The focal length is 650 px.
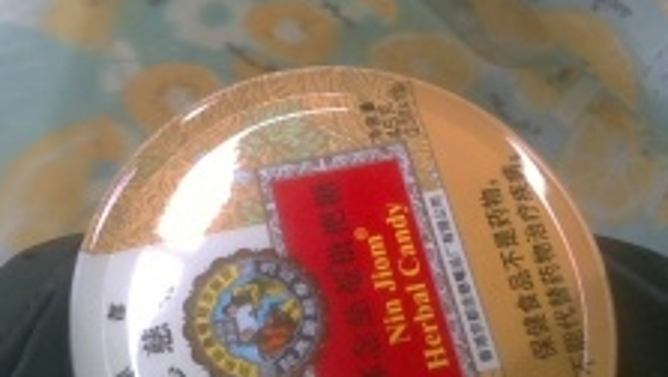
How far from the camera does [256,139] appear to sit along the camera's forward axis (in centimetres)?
7.5

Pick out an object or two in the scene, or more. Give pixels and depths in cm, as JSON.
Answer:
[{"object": "round gold candy tin", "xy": [345, 330], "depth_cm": 6.8}]

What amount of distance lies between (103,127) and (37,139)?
2.7cm

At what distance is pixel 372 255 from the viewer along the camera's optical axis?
72 mm

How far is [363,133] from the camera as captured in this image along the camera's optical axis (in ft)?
0.251

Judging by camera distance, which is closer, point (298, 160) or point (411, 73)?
point (298, 160)

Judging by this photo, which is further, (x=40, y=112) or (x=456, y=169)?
(x=40, y=112)

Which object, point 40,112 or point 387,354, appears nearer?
point 387,354

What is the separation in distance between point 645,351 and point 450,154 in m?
0.035

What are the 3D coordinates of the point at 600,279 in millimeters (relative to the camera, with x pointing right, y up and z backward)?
(29, -10, -75)

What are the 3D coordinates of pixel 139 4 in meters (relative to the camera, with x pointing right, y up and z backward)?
(-0.097, 0.091, -0.321)

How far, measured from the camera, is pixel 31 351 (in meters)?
0.067

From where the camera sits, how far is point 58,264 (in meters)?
0.081

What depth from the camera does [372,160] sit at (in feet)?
0.247

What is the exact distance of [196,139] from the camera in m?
0.074

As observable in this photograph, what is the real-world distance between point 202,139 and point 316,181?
0.046 ft

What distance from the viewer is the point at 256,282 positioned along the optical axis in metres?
0.069
